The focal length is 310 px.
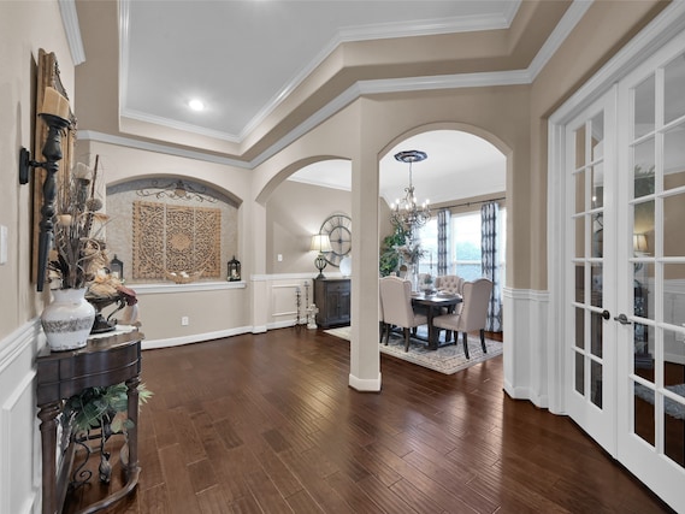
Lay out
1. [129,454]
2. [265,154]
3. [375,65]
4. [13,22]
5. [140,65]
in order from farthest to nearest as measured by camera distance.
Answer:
[265,154], [140,65], [375,65], [129,454], [13,22]

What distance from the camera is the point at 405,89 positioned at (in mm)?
2828

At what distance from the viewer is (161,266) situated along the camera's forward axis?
4662 mm

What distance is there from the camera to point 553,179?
2450 mm

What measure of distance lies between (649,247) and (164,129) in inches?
203

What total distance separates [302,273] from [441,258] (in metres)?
3.09

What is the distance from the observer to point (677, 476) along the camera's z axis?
1455mm

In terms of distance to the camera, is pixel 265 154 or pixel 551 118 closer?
pixel 551 118

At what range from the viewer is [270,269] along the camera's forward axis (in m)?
5.69

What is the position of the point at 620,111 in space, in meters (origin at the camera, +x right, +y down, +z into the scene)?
(1.72, -0.90, 1.83)

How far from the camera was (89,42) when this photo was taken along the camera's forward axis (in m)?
2.43

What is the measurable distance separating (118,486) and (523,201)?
3442 mm

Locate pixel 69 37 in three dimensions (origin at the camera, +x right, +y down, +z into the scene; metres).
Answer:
(-1.87, -1.50, 2.24)

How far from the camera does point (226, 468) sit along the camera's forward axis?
1933 mm

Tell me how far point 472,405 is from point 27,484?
2755 mm

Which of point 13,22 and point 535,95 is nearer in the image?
point 13,22

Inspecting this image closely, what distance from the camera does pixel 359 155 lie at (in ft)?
9.60

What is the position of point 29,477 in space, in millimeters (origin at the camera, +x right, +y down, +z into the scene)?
(-1297, 917, 1366)

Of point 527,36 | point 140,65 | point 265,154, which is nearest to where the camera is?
point 527,36

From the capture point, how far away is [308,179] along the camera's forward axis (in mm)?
6221

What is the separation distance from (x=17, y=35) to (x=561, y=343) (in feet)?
11.7

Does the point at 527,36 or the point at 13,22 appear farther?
the point at 527,36

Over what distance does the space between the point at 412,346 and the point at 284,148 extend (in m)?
3.26
